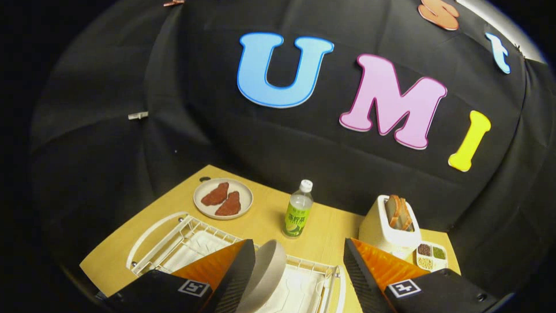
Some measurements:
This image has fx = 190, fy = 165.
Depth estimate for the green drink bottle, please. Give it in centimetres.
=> 44.1 centimeters
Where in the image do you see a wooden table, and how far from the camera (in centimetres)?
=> [329, 234], 52.5 centimeters
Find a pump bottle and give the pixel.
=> I can't spot any pump bottle.
